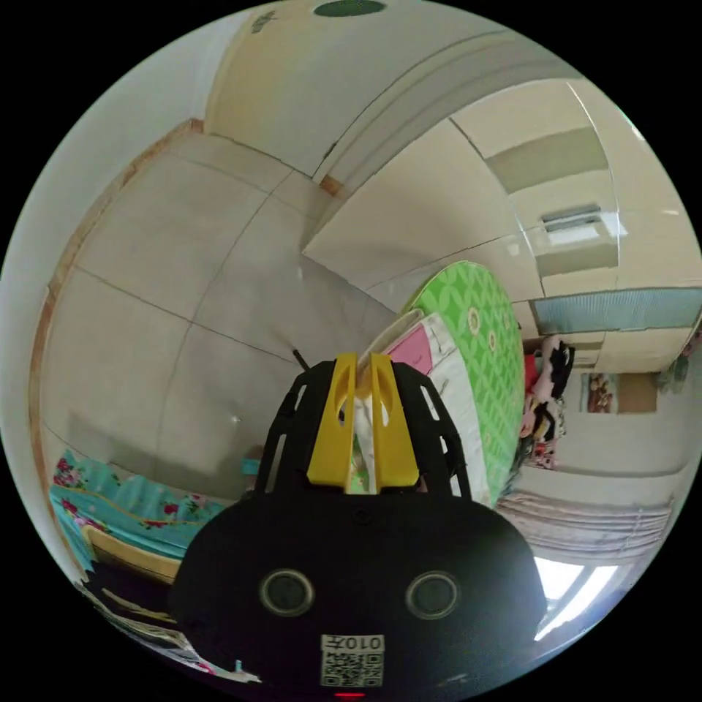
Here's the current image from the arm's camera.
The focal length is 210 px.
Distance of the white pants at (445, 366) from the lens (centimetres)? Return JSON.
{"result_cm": 38.8}
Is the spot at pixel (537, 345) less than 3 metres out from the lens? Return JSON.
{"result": true}
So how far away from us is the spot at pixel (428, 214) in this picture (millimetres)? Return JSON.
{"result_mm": 710}
